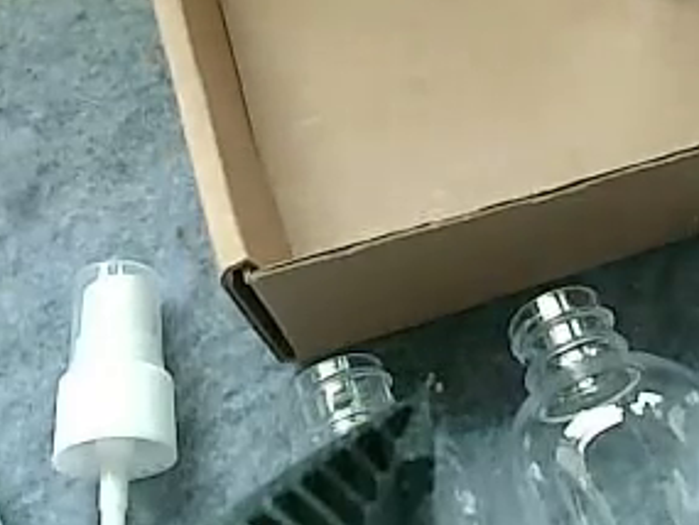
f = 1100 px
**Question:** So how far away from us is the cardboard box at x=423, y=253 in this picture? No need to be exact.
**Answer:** Approx. 20cm.

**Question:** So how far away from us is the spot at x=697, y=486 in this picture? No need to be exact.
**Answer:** Approx. 20cm.

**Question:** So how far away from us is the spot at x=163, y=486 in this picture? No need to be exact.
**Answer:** Approx. 22cm.

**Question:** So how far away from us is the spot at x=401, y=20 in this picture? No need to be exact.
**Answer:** Approx. 26cm.

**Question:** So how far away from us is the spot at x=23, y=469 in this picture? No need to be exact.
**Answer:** Approx. 23cm.

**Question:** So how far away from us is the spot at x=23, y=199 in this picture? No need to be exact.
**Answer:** Approx. 26cm.

